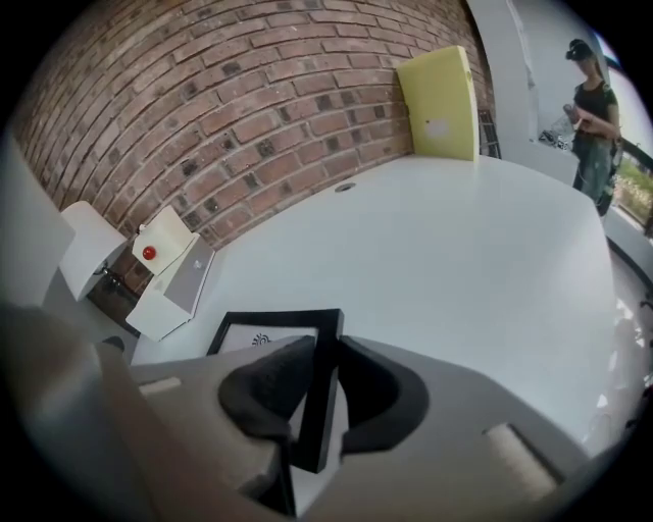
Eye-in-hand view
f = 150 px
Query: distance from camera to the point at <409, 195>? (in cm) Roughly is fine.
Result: 26 centimeters
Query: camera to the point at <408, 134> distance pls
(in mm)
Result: 430 millimeters
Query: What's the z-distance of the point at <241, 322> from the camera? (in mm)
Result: 151 millimeters
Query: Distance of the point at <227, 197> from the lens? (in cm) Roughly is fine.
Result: 34 centimeters
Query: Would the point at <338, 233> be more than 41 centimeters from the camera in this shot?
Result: no
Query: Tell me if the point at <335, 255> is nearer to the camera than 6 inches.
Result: no
